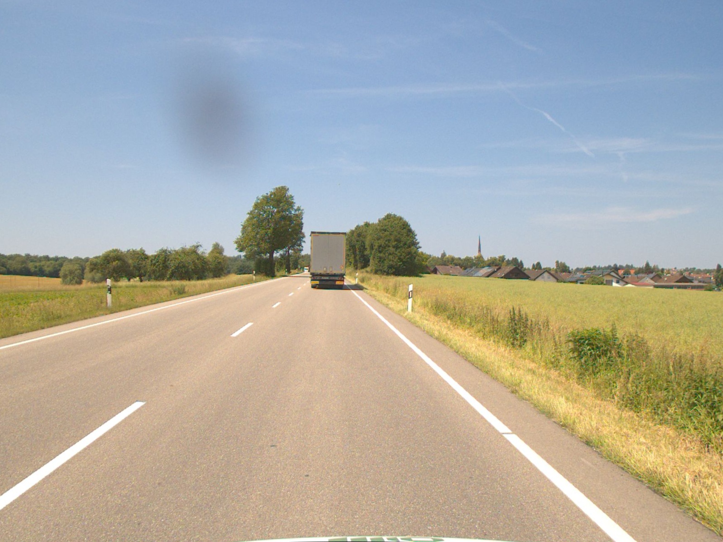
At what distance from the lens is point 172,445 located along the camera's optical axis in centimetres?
639

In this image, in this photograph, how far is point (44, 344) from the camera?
1396 cm

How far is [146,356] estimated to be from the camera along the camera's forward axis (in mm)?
12559

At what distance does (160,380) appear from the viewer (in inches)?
385

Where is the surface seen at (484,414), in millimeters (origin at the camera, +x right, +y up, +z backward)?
(1311, -1465, -7825)

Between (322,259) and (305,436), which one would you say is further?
(322,259)

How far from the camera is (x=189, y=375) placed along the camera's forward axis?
10.5m

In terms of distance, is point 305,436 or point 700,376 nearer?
point 305,436

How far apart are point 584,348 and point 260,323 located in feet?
32.7

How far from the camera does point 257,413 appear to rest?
25.3 ft

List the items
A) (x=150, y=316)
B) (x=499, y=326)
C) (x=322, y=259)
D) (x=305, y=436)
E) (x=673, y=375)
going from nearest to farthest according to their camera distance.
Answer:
1. (x=305, y=436)
2. (x=673, y=375)
3. (x=499, y=326)
4. (x=150, y=316)
5. (x=322, y=259)

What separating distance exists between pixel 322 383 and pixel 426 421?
8.81 feet

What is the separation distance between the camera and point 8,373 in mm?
10346

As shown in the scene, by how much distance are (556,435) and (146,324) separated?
14.0 m

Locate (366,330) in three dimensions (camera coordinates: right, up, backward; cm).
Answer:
(13, -141, -1814)

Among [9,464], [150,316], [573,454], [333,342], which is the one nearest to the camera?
[9,464]

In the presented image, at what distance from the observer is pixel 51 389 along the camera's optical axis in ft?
29.6

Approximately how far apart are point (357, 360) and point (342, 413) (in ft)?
15.1

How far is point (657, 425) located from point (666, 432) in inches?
10.9

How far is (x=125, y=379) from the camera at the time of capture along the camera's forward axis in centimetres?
999

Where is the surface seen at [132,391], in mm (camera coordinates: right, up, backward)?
(-2819, -1414, -8921)

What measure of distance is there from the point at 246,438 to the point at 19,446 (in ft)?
6.35

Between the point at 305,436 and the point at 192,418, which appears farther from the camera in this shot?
the point at 192,418
